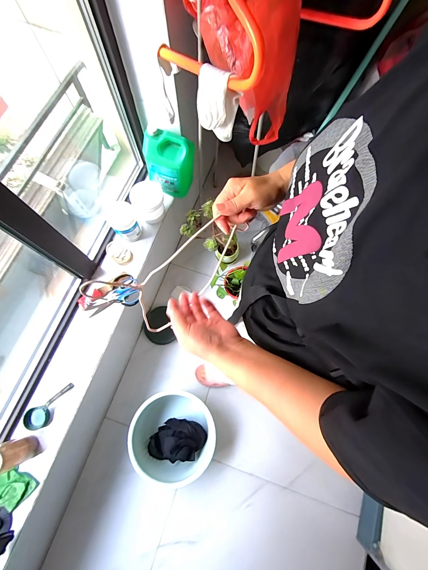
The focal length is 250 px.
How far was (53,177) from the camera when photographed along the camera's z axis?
972mm

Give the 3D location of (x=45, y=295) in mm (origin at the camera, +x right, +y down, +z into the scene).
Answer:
(-660, 43, 994)

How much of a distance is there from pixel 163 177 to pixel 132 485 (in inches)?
51.23

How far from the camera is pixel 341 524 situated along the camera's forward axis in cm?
99.0

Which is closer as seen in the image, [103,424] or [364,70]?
[364,70]

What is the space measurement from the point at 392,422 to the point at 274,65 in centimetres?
73.1

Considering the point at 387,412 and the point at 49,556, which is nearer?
the point at 387,412

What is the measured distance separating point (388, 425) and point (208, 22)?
0.800 meters

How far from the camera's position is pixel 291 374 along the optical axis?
0.306m

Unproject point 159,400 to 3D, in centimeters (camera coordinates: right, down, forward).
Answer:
(-22.2, 47.4, 104.1)

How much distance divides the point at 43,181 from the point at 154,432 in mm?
1095

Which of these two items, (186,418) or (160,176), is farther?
(186,418)

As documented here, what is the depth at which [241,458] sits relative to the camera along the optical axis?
108.0 centimetres

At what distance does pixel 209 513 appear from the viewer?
40.35 inches

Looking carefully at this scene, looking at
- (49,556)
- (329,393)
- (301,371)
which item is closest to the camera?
(329,393)

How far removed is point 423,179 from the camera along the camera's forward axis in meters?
0.130

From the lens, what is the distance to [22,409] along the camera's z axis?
839 mm

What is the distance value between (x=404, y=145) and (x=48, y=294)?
1.136 meters

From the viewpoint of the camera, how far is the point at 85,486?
1053mm

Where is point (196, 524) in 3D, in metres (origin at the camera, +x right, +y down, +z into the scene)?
(-0.069, 0.955, 1.010)

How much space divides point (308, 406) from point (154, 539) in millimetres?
1195

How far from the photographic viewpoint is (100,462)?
3.556 feet

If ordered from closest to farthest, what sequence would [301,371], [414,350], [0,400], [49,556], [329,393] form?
[414,350] < [329,393] < [301,371] < [0,400] < [49,556]
